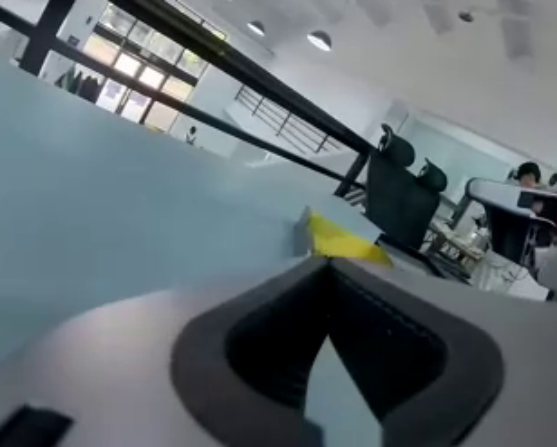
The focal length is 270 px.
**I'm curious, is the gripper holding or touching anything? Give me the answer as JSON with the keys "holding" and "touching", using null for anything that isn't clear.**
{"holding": null, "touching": null}

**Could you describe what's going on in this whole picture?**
This is a tilted, wide-angle view from a gripper inside a bright, white-walled indoor space with large windows and ceiling lights. Dark gripper fingers fill the bottom of the view, with a yellow object just beyond them on a pale blue surface. Dark office chairs, cluttered desk space and a dark-haired person are visible off to the right.

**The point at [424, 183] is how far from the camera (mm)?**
It's about 1565 millimeters away.

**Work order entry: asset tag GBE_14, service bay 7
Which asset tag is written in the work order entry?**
GBE_14

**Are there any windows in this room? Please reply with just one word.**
Yes

